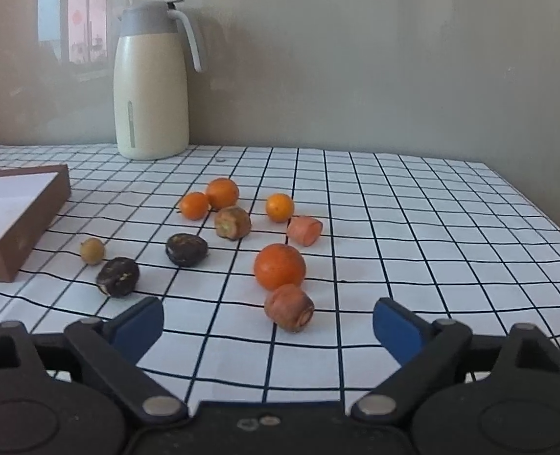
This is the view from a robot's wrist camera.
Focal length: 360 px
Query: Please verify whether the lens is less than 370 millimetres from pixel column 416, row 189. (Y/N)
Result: N.
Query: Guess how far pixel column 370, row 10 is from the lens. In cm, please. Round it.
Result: 56 centimetres.
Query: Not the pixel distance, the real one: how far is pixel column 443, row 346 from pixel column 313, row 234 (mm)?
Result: 290 millimetres.
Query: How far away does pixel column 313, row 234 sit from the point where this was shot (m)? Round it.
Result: 0.37 metres.
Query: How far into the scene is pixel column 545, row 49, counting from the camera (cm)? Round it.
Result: 54 centimetres.
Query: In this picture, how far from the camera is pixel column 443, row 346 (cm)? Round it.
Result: 8 centimetres.
